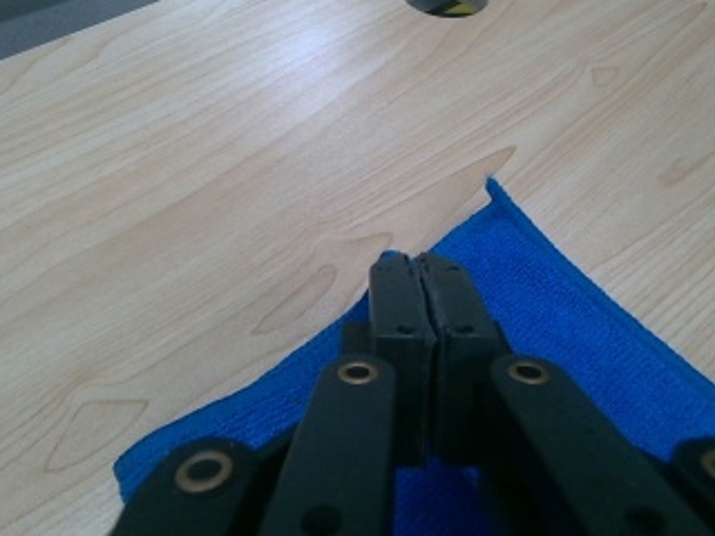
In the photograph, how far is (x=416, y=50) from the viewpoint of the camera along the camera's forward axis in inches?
9.44

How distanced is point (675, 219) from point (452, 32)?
14.2 cm

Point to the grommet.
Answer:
[450, 5]

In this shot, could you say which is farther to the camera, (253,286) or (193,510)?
(253,286)

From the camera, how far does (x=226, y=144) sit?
8.02 inches

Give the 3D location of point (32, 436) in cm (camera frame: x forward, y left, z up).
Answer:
(14.2, 9.5, -4.9)

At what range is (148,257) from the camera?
0.174 meters

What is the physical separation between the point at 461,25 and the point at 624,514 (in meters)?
0.256

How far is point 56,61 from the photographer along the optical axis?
0.227m

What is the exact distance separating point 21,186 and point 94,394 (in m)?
0.095

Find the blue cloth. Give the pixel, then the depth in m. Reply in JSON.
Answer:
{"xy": [595, 336], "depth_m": 0.160}

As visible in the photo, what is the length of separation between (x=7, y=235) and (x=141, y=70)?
98mm

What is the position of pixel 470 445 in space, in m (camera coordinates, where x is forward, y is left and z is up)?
(0.081, -0.019, -0.030)

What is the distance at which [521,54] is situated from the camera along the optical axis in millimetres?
241

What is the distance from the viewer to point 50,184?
0.623ft

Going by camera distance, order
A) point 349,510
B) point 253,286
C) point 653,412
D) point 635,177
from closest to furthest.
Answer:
point 349,510
point 653,412
point 253,286
point 635,177

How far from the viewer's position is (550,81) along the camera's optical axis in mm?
231

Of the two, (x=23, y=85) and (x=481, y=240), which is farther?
(x=23, y=85)

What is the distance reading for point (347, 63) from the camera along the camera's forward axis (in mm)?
233
